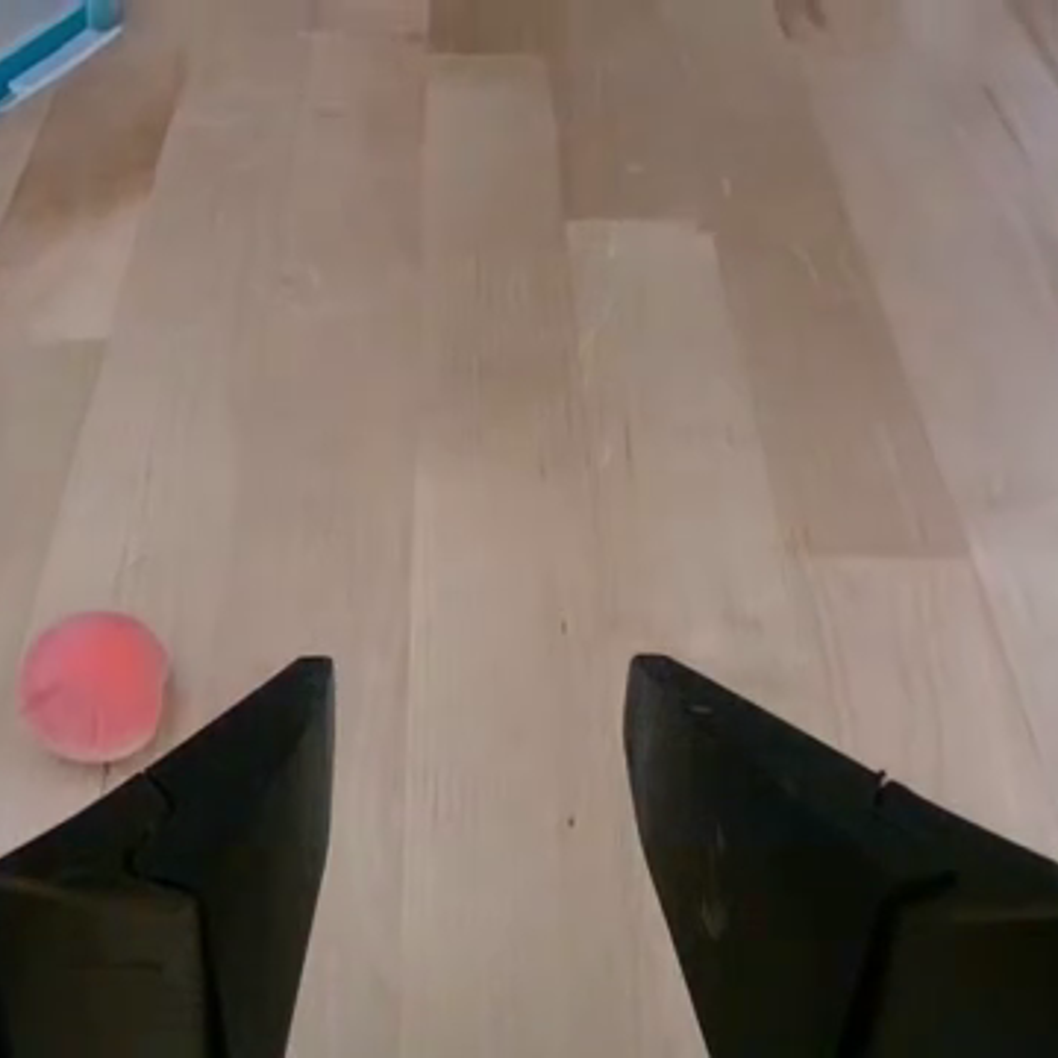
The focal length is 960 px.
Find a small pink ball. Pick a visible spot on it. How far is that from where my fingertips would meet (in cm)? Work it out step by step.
Where the fingertips would meet: at (488, 705), depth ≈ 11.0 cm
Small pink ball: at (92, 677), depth ≈ 20.1 cm
Forward = object depth - fingertip depth = 20.1 - 11.0 = 9.1 cm
Right of the fingertips ≈ -7.5 cm
Down from the fingertips ≈ 1.0 cm
Distance = √(forward² + right² + down²) = √(9.1² + (-7.5)² + 1.0²) = 11.8 cm
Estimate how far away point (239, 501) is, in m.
0.252
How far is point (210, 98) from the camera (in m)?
0.356
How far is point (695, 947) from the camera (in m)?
0.088
